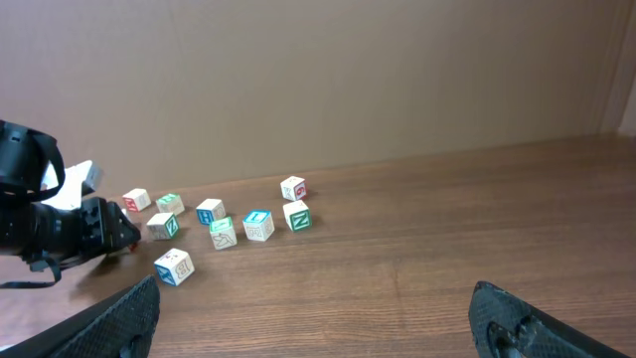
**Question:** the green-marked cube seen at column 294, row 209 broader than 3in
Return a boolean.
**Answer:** False

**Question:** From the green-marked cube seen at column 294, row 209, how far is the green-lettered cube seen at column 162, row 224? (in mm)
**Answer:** 198mm

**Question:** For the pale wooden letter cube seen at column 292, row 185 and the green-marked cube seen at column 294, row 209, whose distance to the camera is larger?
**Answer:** The pale wooden letter cube

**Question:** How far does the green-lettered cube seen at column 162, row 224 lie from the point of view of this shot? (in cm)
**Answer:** 47.2cm

